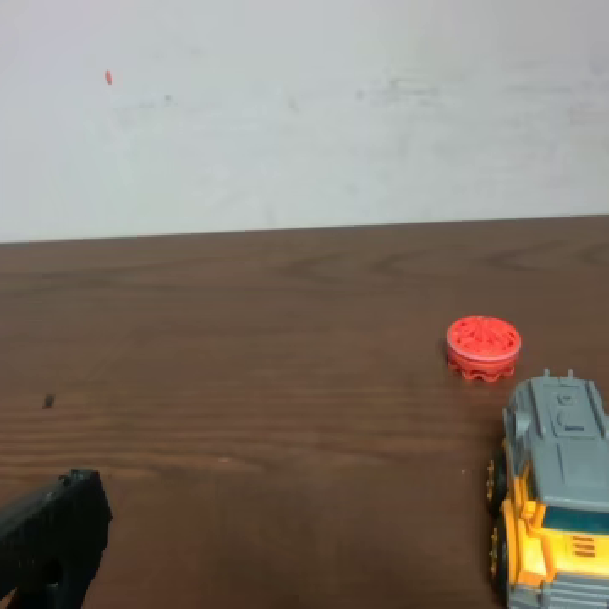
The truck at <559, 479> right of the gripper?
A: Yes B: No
A
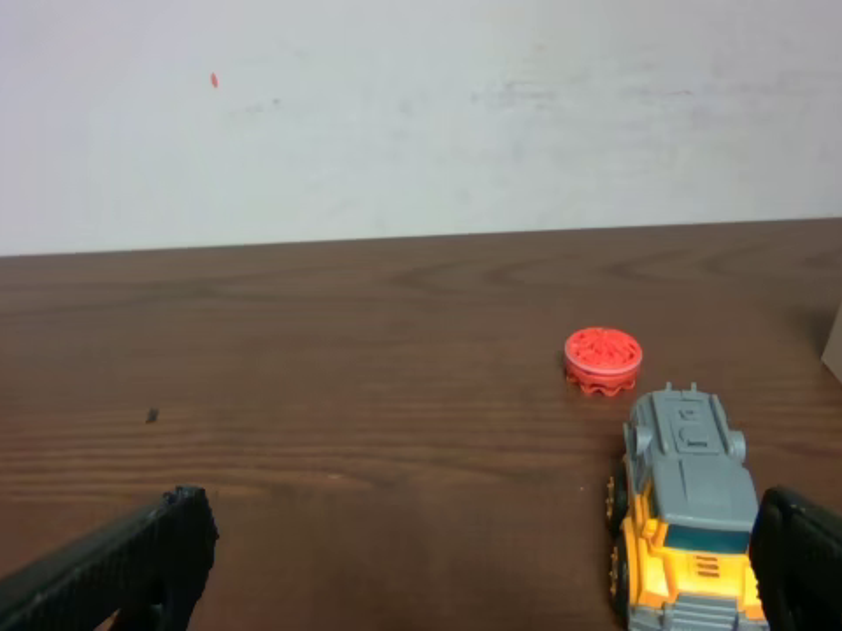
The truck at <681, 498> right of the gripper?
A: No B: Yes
B
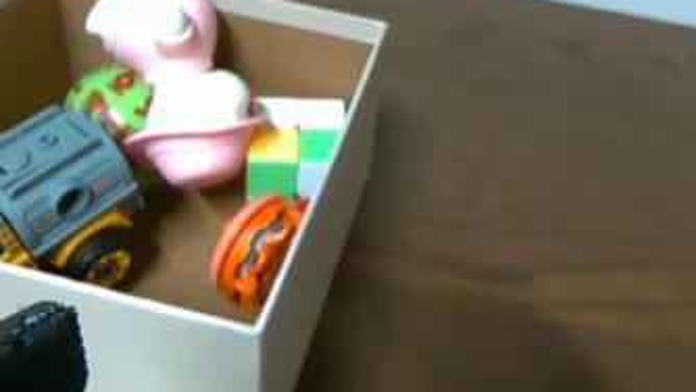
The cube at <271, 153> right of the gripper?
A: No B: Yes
A
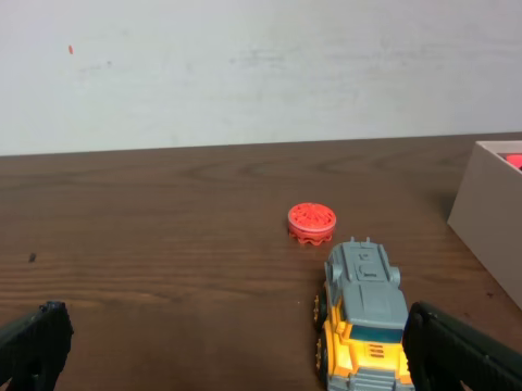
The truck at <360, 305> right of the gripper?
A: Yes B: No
A
